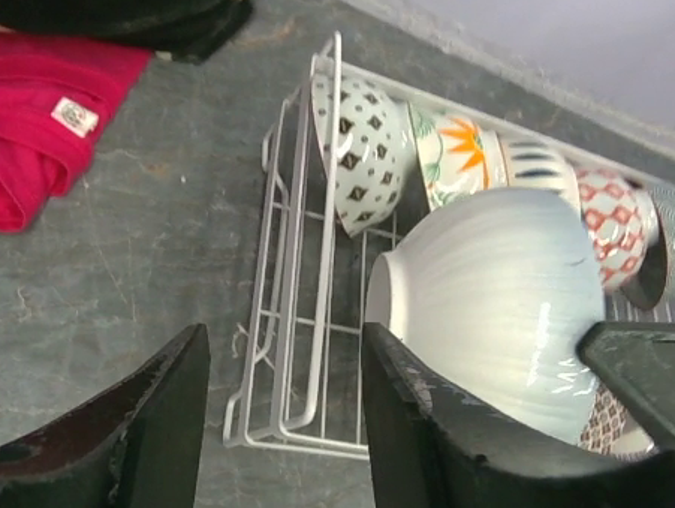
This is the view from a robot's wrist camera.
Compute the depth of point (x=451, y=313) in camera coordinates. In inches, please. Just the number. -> 8.4
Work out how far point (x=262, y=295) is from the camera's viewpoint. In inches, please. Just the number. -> 17.5
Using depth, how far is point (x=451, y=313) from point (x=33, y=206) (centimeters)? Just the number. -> 29.3
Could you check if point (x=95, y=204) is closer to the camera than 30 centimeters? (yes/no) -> no
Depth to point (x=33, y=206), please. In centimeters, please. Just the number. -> 37.0
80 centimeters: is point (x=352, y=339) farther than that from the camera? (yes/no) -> no
